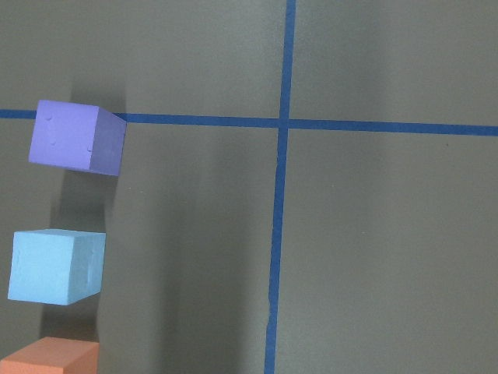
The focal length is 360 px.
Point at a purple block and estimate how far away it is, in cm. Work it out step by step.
Location: (76, 136)
Opposite edges: (73, 169), (83, 104)
Size in the image = √((83 - 73)² + (169 - 104)²) = 66 px
True size ≈ 6.1 cm
Depth = focal length × true size / size in the image = 360 × 6.1 / 66 = 33.3 cm
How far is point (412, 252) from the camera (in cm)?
35.4
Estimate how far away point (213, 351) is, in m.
0.36
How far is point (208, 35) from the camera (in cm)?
39.2
